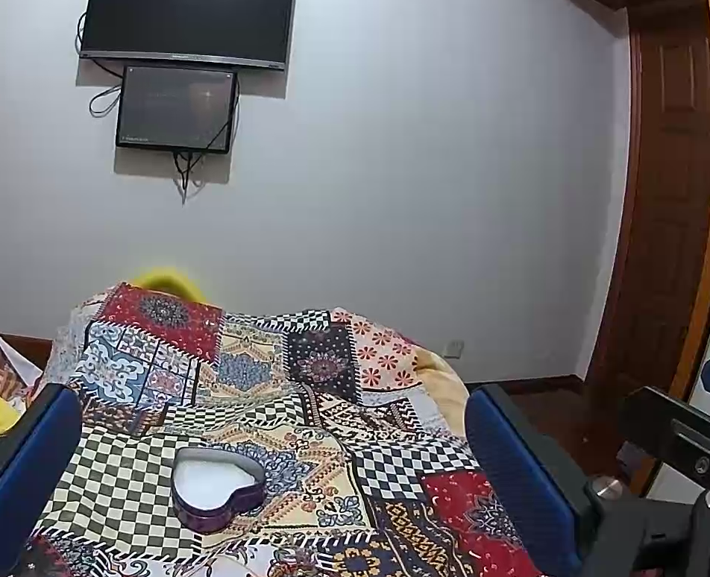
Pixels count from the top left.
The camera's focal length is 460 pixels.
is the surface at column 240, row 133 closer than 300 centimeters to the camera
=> yes
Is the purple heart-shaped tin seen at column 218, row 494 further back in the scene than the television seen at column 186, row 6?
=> no
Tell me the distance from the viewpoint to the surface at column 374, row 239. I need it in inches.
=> That's 69.2 inches.
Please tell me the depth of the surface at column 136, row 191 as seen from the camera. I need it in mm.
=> 1447 millimeters.
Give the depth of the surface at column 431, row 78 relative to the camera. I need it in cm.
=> Depth: 165.1 centimeters.
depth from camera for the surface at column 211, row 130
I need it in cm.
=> The surface at column 211, row 130 sits about 140.2 centimeters away.
